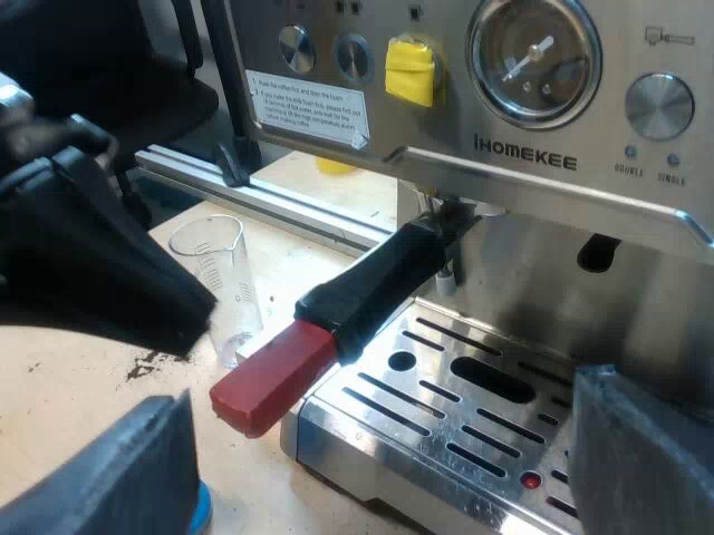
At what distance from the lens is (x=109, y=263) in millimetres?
234

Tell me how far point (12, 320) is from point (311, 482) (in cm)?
25.3

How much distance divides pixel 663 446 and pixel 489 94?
176mm

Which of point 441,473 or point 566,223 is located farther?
point 441,473

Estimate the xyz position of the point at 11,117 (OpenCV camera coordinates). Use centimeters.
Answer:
(-11.5, -5.3, 22.3)

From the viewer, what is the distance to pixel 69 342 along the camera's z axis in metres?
0.586

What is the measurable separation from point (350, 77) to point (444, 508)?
23.1 cm

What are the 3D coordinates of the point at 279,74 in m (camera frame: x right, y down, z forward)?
(-0.038, -0.091, 0.301)

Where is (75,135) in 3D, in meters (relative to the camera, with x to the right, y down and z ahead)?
(-0.116, -0.058, 0.273)

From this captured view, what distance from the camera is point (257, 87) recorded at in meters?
0.315

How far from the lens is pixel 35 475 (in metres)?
0.470

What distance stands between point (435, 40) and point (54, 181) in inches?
5.43

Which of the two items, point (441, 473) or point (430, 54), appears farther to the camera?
point (441, 473)

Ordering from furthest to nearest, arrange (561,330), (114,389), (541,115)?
(114,389), (561,330), (541,115)

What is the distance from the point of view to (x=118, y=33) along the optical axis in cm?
154.2

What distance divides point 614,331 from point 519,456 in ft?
0.304

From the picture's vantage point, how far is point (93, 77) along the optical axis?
1.519 metres

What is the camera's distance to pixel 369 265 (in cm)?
29.8

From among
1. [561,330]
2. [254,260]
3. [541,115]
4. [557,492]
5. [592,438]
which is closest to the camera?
[592,438]

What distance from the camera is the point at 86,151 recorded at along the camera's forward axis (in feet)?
0.916

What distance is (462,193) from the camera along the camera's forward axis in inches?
10.55

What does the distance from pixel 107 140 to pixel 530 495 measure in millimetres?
266

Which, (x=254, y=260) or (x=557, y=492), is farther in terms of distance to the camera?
(x=254, y=260)
